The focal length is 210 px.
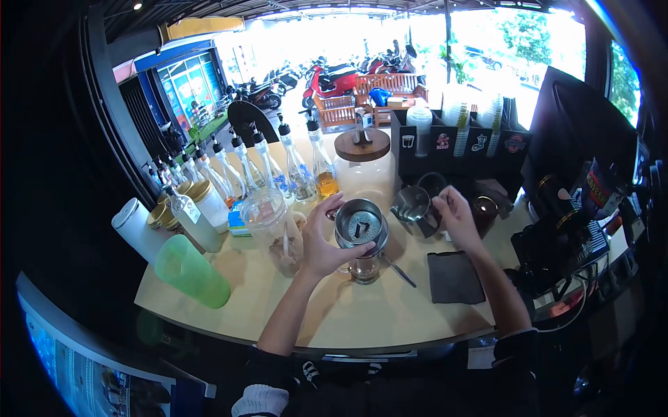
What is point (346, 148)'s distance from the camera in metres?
0.437

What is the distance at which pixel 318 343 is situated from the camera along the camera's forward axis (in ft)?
1.242

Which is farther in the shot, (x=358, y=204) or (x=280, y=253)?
(x=280, y=253)

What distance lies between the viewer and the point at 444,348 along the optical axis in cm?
82.1

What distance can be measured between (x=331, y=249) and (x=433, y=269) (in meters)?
0.267

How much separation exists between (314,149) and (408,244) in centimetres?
34.2

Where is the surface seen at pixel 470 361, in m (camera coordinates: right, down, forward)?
(0.632, 0.698, 0.692)

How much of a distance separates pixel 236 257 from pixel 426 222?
1.648 ft

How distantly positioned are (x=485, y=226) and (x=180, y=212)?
753 millimetres

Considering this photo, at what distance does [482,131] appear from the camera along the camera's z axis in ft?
1.323

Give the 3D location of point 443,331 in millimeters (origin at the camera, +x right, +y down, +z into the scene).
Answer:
(263, 292, 431)

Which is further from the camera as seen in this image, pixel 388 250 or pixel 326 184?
pixel 326 184

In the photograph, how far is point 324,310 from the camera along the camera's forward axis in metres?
0.425

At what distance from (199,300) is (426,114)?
27.00 inches

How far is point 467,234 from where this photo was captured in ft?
0.962

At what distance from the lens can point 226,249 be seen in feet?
1.872

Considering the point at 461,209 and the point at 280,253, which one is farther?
the point at 280,253

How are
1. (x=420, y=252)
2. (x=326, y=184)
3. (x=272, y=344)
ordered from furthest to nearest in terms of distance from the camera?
(x=326, y=184) > (x=420, y=252) > (x=272, y=344)

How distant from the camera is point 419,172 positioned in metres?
0.504

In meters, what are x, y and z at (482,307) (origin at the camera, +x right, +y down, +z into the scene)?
(0.322, 0.207, 0.364)

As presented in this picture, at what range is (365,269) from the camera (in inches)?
16.48

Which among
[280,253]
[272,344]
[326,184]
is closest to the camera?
[272,344]

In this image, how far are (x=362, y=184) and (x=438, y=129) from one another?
274 millimetres
